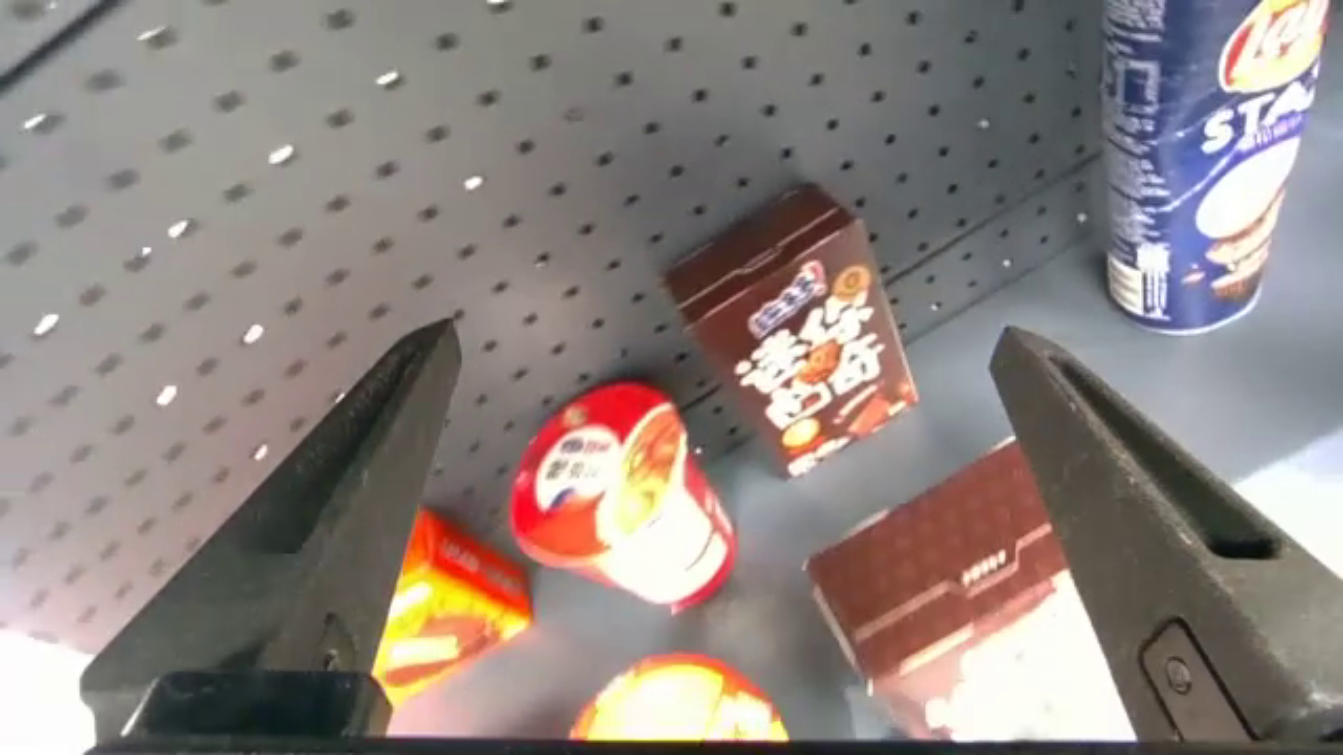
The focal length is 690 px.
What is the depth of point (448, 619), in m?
0.410
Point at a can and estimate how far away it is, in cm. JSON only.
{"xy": [617, 510], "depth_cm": 32.9}
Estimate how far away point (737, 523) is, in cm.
42.1
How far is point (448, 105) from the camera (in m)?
0.272
